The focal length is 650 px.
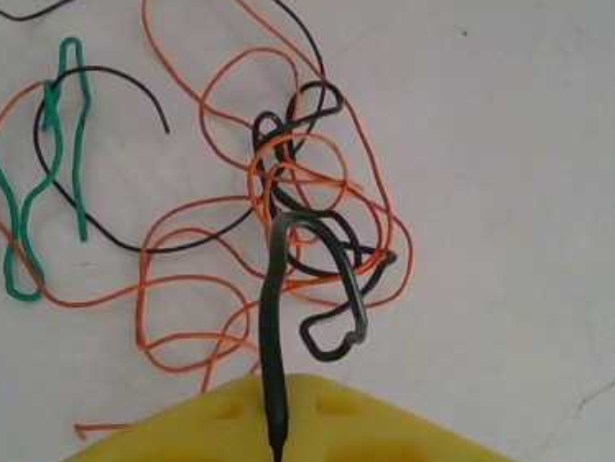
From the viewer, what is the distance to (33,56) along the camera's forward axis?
0.26m

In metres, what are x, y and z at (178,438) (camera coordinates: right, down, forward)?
(-0.015, 0.024, 0.076)

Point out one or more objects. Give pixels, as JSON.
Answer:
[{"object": "thicker black cable", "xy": [270, 301]}]

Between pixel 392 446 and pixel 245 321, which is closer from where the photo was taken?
pixel 392 446

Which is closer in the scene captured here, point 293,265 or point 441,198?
point 293,265

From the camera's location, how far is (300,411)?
0.08 metres

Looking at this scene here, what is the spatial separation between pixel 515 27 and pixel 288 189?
0.493 ft

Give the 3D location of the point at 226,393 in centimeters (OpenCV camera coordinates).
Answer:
(-1.1, 2.1, 8.6)

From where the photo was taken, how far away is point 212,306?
264 mm

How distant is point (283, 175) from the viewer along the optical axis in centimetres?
27.9

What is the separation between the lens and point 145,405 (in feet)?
0.82

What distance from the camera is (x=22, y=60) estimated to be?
0.26 meters

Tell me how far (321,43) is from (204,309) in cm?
13.3

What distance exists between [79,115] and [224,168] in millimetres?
65

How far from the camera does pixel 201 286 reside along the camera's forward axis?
264 millimetres

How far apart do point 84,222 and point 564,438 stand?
222 mm

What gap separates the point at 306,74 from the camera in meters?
0.29

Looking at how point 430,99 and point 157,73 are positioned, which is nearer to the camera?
point 157,73
